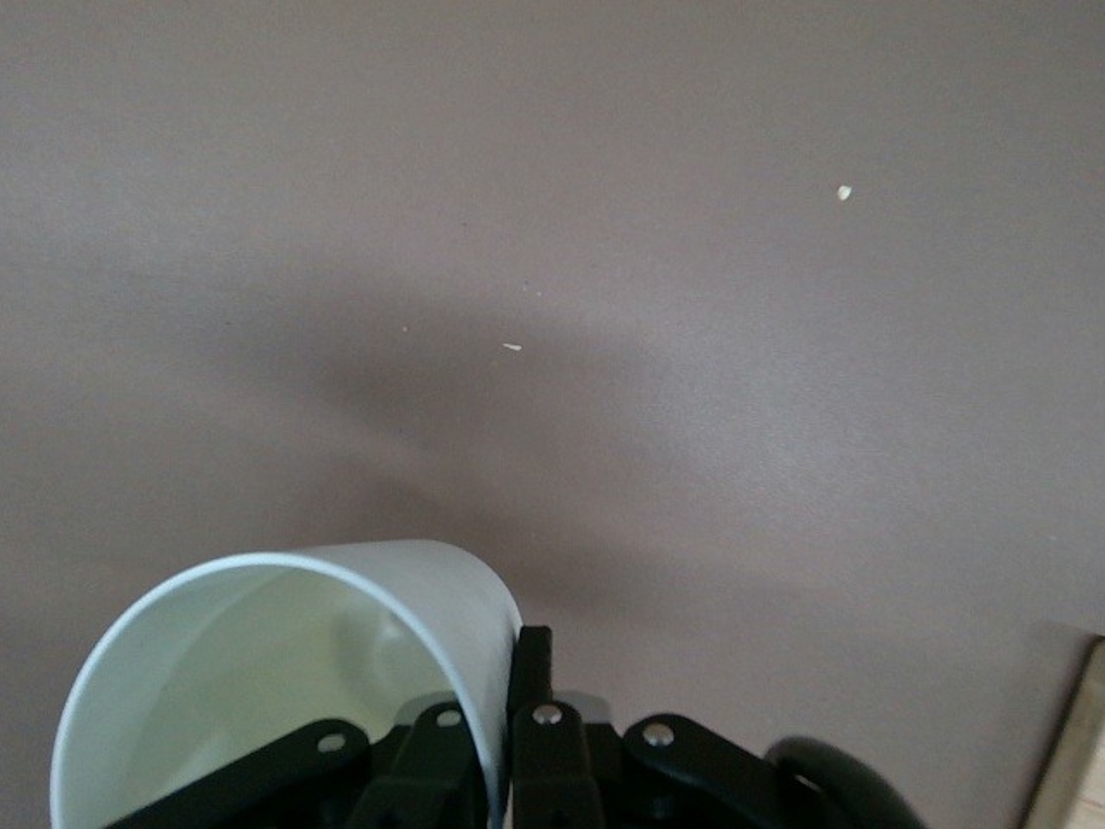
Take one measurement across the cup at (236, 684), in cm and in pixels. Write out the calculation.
Actual size ≈ 8.0 cm
Edges: (75, 684), (506, 684)
Size in pixels = 506 - 75 = 431 px
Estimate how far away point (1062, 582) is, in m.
0.230
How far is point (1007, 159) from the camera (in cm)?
22.5
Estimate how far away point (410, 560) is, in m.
0.154
